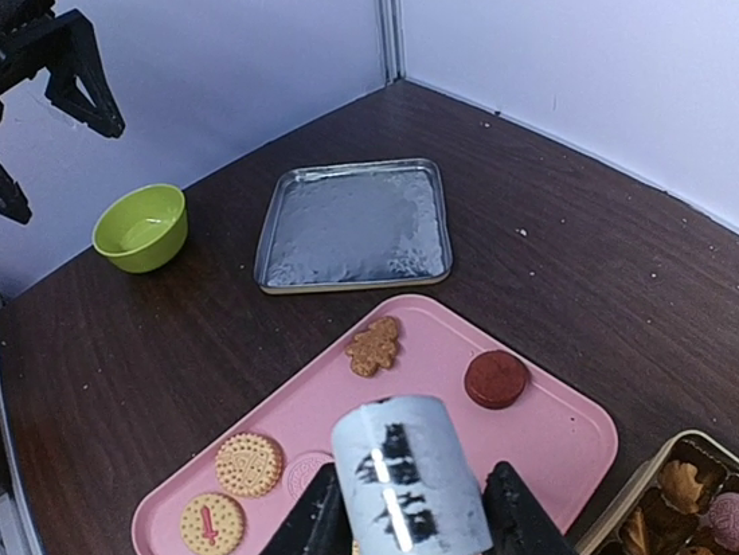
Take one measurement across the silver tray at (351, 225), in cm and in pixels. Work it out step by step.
Real size ≈ 19.1 cm
Opposite edges: (262, 233), (445, 219)
Apparent size = √((445 - 262)² + (233 - 219)²) = 184 px
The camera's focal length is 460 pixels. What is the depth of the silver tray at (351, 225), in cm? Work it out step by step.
Depth = focal length × real size / apparent size = 460 × 19.1 / 184 = 47.8 cm
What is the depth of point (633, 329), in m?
0.35
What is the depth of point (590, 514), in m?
0.25
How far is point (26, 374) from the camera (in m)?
0.34
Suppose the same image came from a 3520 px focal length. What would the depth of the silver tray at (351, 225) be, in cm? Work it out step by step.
Depth = focal length × real size / apparent size = 3520 × 19.1 / 184 = 365.4 cm
